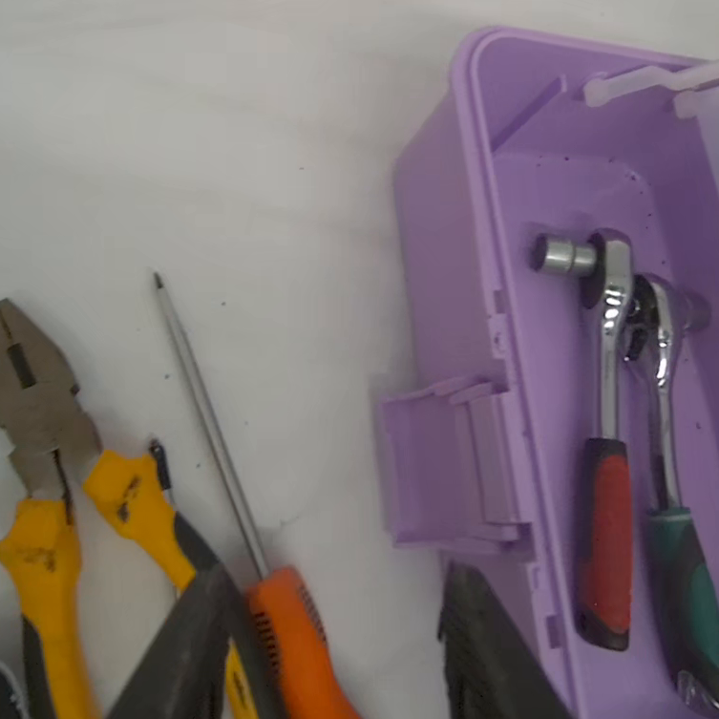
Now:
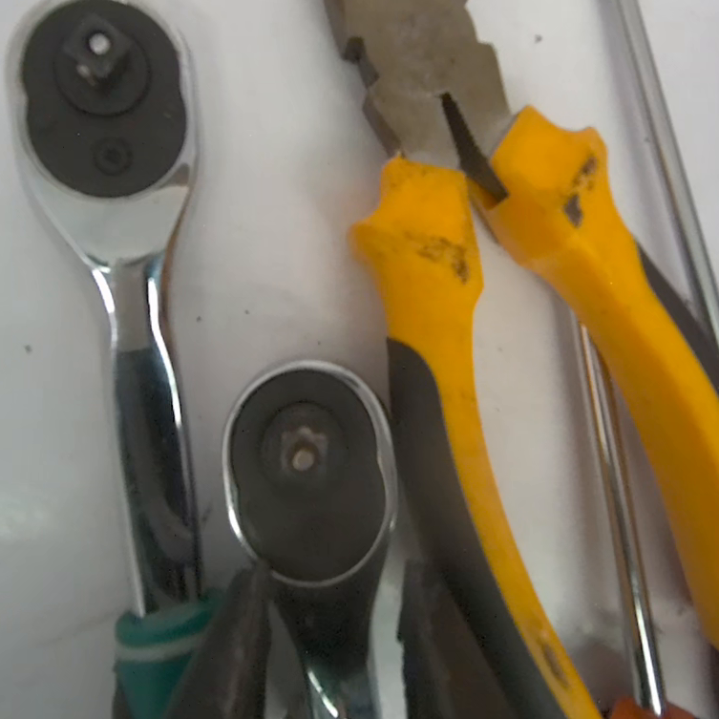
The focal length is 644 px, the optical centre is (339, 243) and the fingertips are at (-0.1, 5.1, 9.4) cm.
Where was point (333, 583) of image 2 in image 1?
out of view
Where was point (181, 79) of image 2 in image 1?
out of view
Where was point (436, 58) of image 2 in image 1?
[51, 428]
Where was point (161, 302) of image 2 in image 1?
out of view
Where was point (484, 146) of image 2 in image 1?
[76, 479]
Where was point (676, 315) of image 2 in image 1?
[199, 562]
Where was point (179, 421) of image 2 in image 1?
out of view
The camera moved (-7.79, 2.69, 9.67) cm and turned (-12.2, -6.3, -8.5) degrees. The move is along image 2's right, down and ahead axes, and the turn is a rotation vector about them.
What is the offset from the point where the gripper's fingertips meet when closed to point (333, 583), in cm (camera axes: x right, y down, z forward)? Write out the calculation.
In image 1: out of view, so can't triangulate
Depth ≈ 9.4 cm
Right of the camera ≈ -0.1 cm
Down from the camera ≈ 4.7 cm
From the fingertips = (right, down, depth) - fingertips = (-0.1, 4.7, 9.4) - (-0.1, 5.1, 9.4) = (0.0, -0.4, 0.0) cm
Between the fingers? yes
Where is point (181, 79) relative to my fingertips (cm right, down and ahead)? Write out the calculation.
In image 1: out of view, so can't triangulate
Depth ≈ 9.8 cm
Right of the camera ≈ -2.4 cm
Down from the camera ≈ -2.3 cm
From the fingertips = (right, down, depth) - fingertips = (-2.4, -2.3, 9.8) - (-0.1, 5.1, 9.4) = (-2.3, -7.4, 0.4) cm
Between the fingers? no
